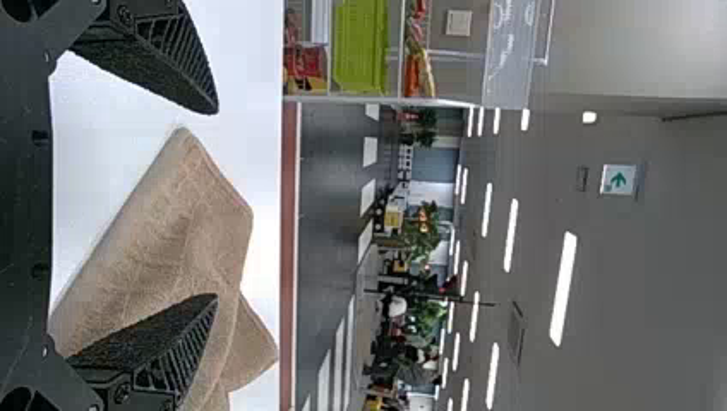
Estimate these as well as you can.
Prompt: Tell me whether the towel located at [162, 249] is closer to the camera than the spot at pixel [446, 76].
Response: Yes

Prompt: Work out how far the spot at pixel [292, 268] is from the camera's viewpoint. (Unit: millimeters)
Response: About 3236 mm

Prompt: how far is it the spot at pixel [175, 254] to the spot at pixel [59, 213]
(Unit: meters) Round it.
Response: About 0.12 m

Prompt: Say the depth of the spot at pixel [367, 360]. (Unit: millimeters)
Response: About 8517 mm

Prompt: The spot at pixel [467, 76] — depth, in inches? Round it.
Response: About 78 in

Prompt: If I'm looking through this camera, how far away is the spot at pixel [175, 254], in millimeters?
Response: About 334 mm

